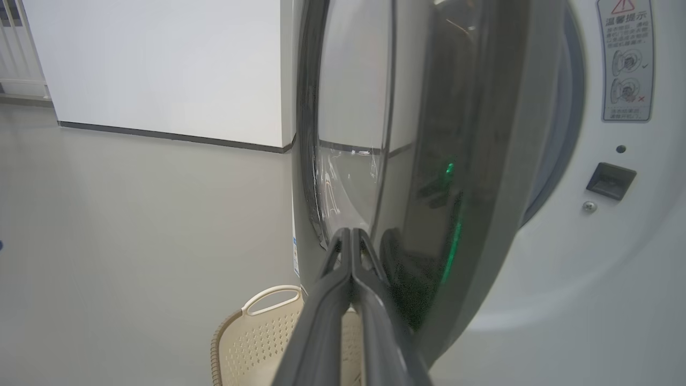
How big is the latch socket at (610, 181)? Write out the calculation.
Physical size ~ 1.9 cm
Edges: (605, 196), (616, 165)
Apparent size = sqrt((616 - 605)**2 + (196 - 165)**2) = 33 px
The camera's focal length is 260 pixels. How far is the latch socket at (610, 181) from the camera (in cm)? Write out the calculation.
Depth = focal length * physical size / apparent size = 260 * 1.9 / 33 = 15.0 cm
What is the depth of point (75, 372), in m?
0.400
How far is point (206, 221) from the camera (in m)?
0.843
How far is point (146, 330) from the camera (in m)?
0.489
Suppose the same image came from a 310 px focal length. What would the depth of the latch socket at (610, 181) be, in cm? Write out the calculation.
Depth = focal length * physical size / apparent size = 310 * 1.9 / 33 = 17.8 cm
